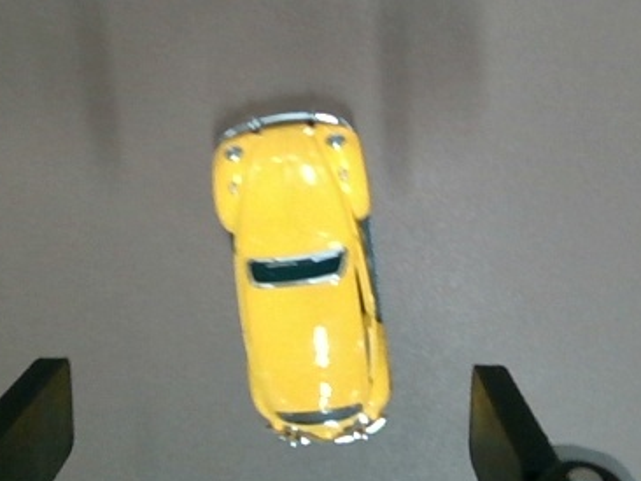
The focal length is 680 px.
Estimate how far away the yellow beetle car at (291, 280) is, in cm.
20.8
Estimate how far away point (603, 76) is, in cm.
21.5
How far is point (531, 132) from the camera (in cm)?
21.9
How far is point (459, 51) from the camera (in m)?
0.215
